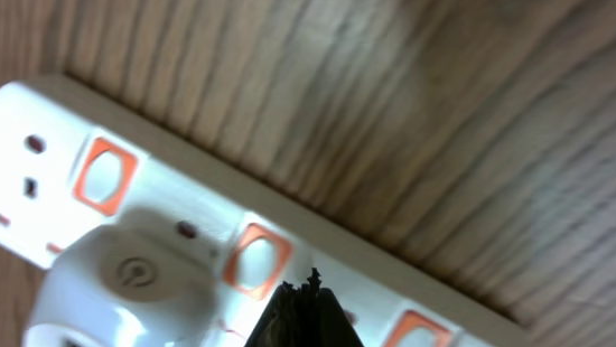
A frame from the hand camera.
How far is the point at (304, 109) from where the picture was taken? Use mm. Roughly 113 mm
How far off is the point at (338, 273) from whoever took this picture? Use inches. Roughly 4.3 in
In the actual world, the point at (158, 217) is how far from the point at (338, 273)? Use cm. Roughly 5.9 cm
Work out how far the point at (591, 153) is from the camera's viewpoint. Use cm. Roughly 9.8 cm
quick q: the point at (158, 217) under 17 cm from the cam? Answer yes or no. Yes
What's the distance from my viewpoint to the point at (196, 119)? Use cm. Roughly 12.4 cm
